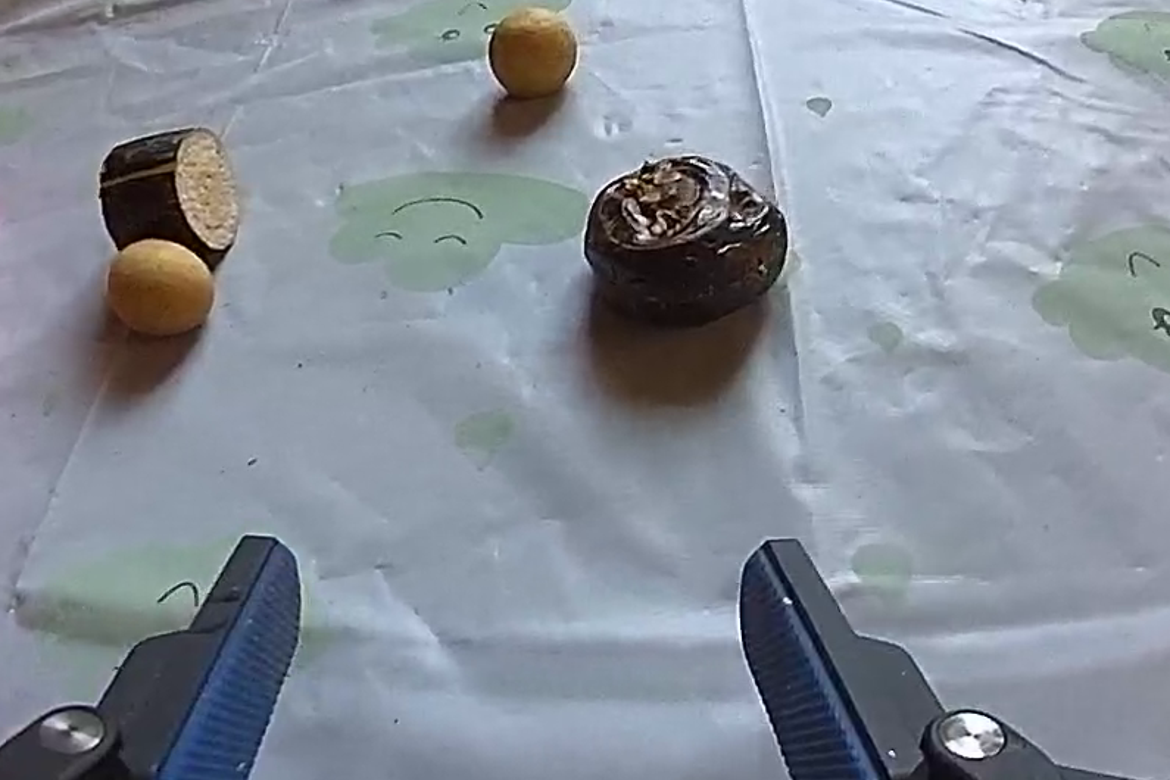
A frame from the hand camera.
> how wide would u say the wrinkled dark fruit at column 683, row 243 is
Approx. 4.4 centimetres.
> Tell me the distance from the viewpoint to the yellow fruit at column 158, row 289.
Approx. 21.2 centimetres.
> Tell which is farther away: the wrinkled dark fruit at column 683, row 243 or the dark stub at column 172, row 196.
The dark stub.
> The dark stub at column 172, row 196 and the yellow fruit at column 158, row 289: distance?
Approx. 2.5 centimetres.
